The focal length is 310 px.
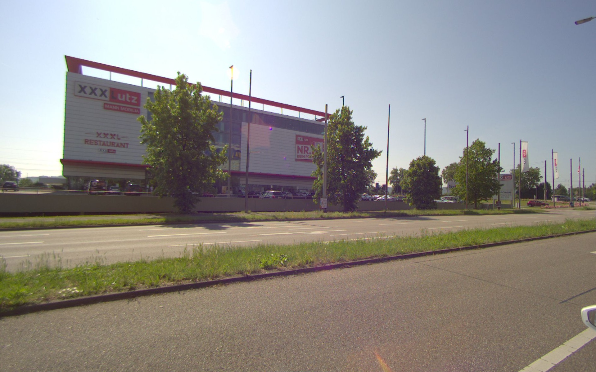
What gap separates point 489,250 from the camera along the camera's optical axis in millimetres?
7778

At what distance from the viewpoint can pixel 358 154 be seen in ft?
104

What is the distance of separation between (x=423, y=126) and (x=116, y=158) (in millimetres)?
65395

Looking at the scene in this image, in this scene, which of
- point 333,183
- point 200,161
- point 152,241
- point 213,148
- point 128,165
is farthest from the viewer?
point 128,165

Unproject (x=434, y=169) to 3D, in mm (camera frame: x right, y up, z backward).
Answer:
(16428, 2210, -37301)

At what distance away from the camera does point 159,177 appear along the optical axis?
20553 millimetres

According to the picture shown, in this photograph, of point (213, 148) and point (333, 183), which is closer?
point (213, 148)

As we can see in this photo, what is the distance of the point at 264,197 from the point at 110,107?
5700 centimetres

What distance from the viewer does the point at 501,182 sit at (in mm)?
51876

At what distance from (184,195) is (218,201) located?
721cm

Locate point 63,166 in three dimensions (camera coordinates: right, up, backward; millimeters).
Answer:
(-50091, 4537, -64724)

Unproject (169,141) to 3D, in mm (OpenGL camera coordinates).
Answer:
(-8399, 2884, -19573)

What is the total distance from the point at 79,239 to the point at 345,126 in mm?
23184

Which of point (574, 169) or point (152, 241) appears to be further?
point (574, 169)

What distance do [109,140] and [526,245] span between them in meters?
79.4

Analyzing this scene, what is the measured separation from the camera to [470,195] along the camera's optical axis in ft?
152

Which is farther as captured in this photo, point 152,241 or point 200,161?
point 200,161

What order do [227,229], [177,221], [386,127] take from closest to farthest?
[227,229] < [177,221] < [386,127]

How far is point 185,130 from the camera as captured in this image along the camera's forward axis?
70.8 ft

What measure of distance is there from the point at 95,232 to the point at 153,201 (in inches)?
607

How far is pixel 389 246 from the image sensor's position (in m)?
7.20

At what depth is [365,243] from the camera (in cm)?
738

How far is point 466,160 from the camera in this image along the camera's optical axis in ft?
148
